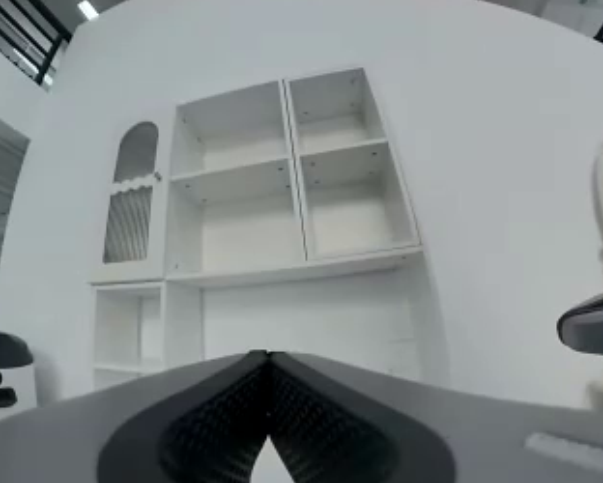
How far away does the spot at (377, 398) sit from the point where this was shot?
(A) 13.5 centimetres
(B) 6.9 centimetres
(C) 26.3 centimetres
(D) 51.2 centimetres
(B)
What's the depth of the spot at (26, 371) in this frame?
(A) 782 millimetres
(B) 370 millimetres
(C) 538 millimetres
(A)
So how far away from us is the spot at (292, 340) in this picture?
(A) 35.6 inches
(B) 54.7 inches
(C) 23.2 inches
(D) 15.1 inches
(A)
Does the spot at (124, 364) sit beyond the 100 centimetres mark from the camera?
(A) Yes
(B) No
(B)
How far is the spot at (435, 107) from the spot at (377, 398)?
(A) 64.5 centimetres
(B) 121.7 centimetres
(B)
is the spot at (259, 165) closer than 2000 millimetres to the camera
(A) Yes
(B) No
(A)
